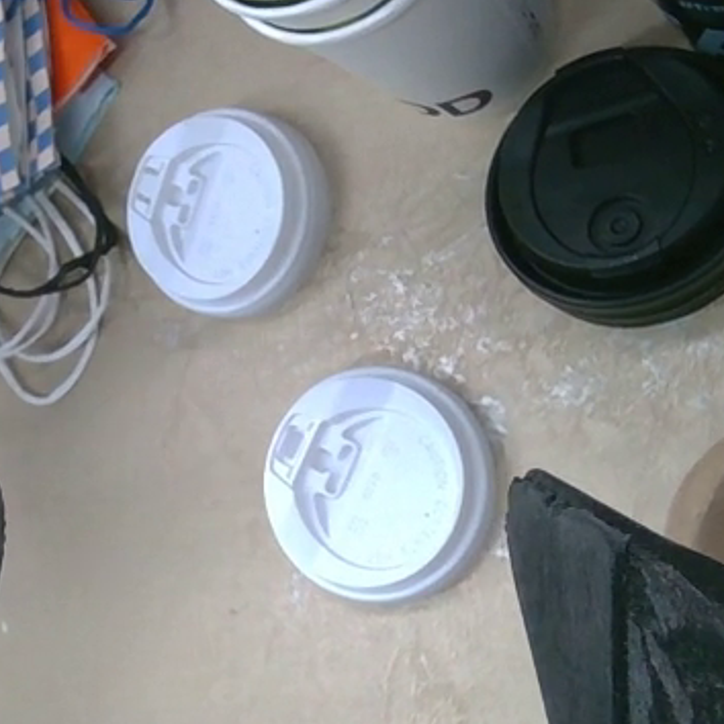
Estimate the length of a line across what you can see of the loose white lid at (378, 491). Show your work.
True size ≈ 8.8 cm
Edge pixels: (378, 367), (378, 604)
Apparent size = 604 − 367 = 237 px
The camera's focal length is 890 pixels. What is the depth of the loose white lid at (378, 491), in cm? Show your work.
Distance from the camera = focal length × true size ÷ apparent size = 890 × 8.8 ÷ 237 = 33.0 cm
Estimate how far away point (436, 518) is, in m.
0.317
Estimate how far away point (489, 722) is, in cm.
32.1
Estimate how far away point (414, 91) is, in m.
0.303
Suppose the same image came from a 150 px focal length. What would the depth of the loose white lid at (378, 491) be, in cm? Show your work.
Distance from the camera = focal length × true size ÷ apparent size = 150 × 8.8 ÷ 237 = 5.6 cm
